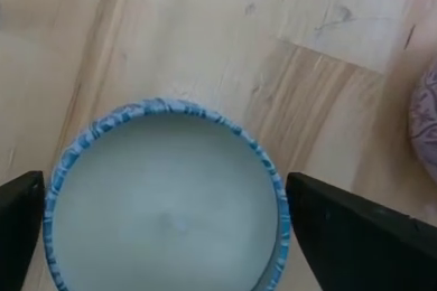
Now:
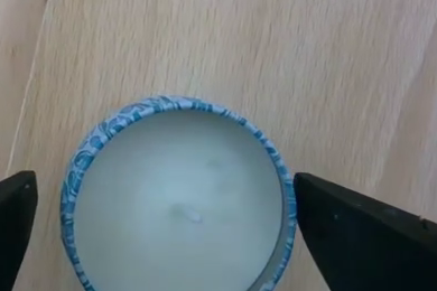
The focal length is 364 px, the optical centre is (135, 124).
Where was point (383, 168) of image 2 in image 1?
out of view
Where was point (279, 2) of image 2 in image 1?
out of view
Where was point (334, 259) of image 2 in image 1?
on the gripper
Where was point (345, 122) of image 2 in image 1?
out of view
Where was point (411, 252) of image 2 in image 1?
on the gripper
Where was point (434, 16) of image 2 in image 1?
out of view
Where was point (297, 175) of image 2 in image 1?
on the gripper
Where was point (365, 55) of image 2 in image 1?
out of view
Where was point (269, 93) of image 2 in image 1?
out of view
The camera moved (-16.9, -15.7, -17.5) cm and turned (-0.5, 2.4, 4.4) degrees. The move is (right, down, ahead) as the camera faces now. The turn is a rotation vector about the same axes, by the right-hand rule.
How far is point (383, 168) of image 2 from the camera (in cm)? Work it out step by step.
Match in image 1: out of view, so can't triangulate
Depth by eye ≈ 13.3 cm
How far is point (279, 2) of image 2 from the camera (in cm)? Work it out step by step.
Match in image 1: out of view, so can't triangulate
Depth by eye ≈ 12.9 cm
